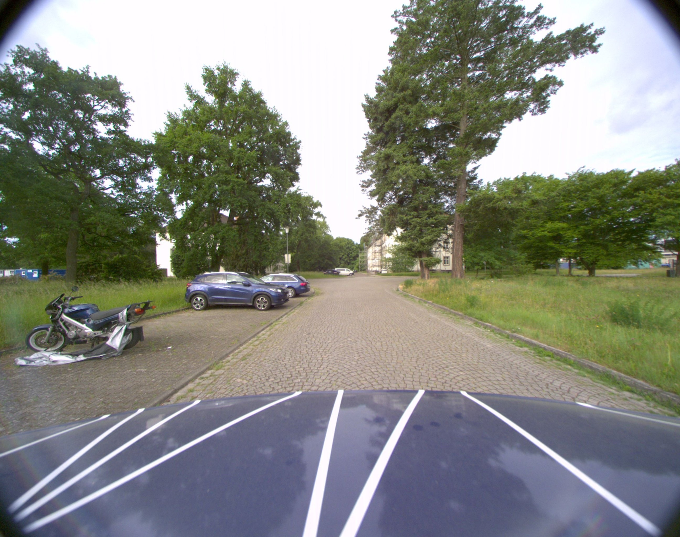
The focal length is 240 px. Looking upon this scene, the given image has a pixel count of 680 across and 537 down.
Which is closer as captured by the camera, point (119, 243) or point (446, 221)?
point (446, 221)

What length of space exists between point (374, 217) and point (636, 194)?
21.7 metres

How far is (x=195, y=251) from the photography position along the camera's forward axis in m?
28.0

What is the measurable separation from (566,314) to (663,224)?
945 inches

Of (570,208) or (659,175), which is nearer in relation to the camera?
(659,175)

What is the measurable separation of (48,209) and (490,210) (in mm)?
31322

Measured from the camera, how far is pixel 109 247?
83.0ft

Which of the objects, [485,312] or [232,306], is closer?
[485,312]

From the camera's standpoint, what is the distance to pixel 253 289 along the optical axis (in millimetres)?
9707

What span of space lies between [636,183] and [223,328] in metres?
33.4

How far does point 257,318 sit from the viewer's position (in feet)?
28.7

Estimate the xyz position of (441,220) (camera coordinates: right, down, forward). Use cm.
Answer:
(839, -426, 2007)

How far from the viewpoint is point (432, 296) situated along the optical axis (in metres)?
12.2

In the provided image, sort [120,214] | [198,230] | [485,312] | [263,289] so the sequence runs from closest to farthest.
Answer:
[485,312] < [263,289] < [120,214] < [198,230]

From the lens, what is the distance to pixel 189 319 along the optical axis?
8632mm

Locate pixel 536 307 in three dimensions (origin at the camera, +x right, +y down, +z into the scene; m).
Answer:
(6.60, 1.23, 8.08)

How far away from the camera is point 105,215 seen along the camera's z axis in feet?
55.0

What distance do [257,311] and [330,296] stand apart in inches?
255

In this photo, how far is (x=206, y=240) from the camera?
85.9ft

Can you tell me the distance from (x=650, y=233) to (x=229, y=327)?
35.4 meters

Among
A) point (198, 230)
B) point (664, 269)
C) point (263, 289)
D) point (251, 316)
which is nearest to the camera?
point (251, 316)

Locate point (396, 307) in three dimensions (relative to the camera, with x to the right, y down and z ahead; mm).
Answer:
(2440, 1607, 10603)

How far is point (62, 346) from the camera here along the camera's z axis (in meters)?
4.79
